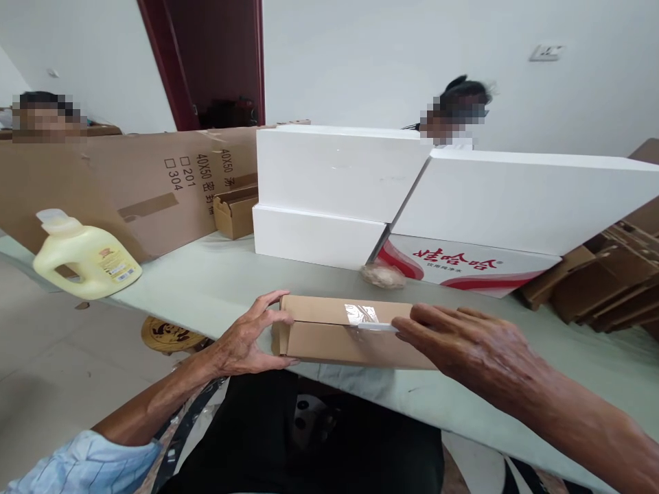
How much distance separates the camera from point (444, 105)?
98.7cm

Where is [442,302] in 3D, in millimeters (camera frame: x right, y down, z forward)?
(284, 194, 644)

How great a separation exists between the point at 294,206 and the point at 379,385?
20.67 inches

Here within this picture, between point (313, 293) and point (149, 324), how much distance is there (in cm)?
63.2

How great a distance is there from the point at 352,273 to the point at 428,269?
19.9cm

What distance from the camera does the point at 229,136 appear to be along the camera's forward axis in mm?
624

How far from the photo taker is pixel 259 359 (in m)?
0.267

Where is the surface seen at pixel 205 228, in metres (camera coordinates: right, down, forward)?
(-0.462, -0.091, 0.732)

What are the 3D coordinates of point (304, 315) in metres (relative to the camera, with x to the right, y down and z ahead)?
(-0.038, 0.132, 0.315)

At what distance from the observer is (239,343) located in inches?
10.20

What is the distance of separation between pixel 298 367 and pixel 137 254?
57.6 cm

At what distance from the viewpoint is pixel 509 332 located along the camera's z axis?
0.759 ft

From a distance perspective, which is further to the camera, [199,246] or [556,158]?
[199,246]

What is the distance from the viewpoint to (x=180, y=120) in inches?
65.64

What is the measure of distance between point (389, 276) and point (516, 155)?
1.305ft

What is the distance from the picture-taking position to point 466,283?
27.02 inches

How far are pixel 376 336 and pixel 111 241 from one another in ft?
2.014

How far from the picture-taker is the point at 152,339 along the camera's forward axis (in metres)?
0.604

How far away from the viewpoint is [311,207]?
549 millimetres
